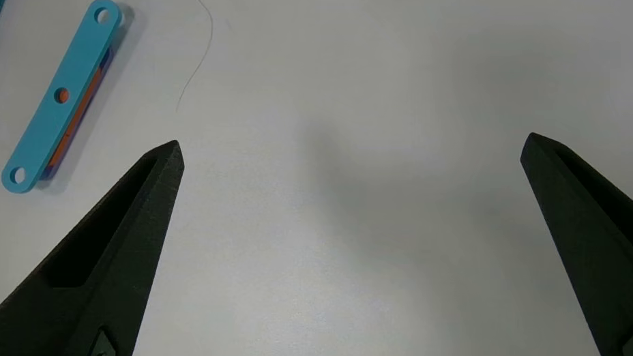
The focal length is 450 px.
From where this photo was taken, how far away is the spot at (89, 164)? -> 0.252 m
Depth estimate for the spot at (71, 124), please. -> 0.248 m
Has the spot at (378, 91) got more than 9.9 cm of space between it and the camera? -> yes
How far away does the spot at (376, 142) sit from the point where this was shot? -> 0.229 m
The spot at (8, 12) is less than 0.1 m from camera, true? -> no
